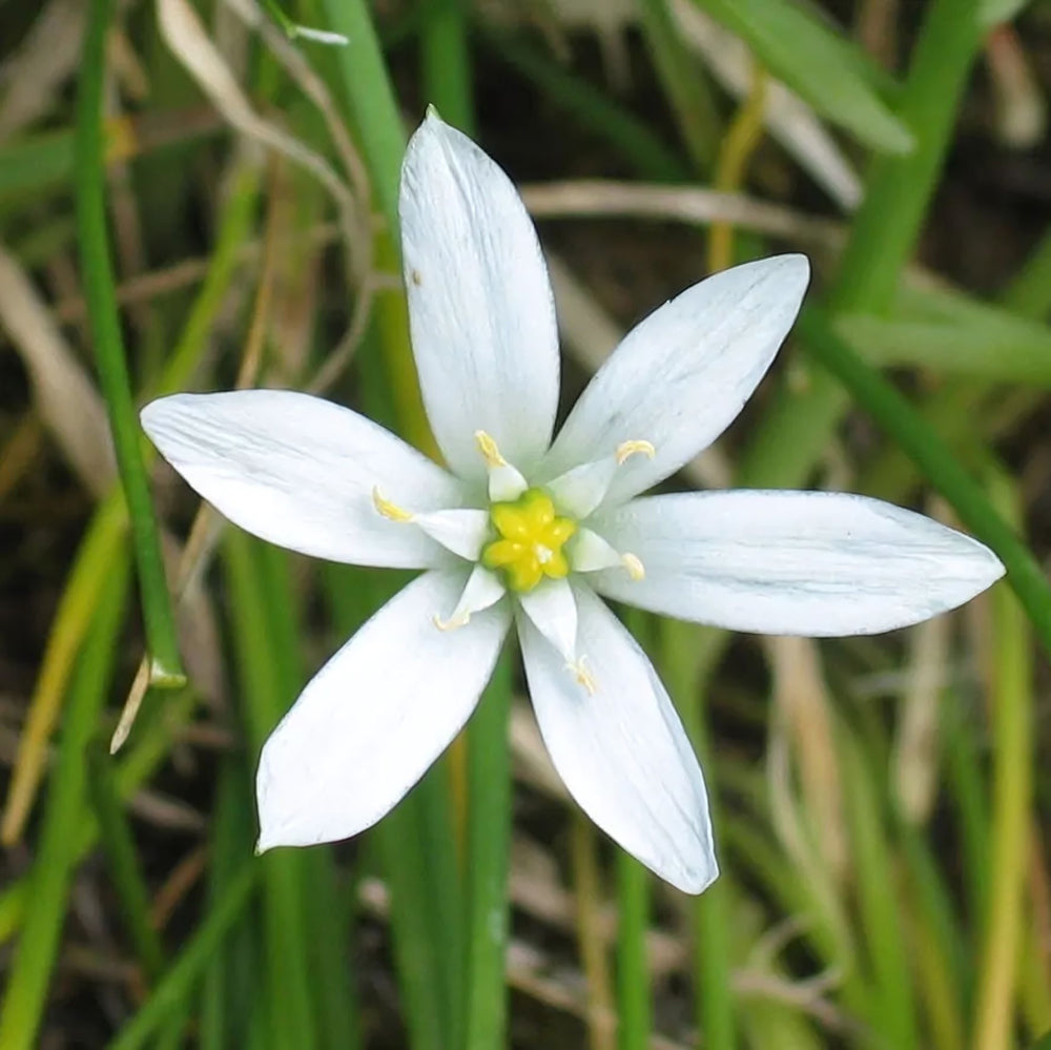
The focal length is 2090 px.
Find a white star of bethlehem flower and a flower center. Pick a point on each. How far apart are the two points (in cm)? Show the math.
White star of bethlehem flower: at (539, 528), depth ≈ 9.5 cm
Flower center: at (528, 540), depth ≈ 9.4 cm
Difference in the image plane ≈ 0.1 cm
Depth difference = 9.5 - 9.4 = 0.1 cm
Total distance = √(difference in the image plane² + depth difference²) = √(0.1² + 0.1²) = 0.1 cm
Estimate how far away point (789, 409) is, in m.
0.125
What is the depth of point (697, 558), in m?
0.091
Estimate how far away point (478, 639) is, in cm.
9.3
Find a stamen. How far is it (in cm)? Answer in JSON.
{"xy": [472, 599], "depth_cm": 9.2}
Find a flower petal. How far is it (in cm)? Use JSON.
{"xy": [792, 562], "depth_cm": 8.9}
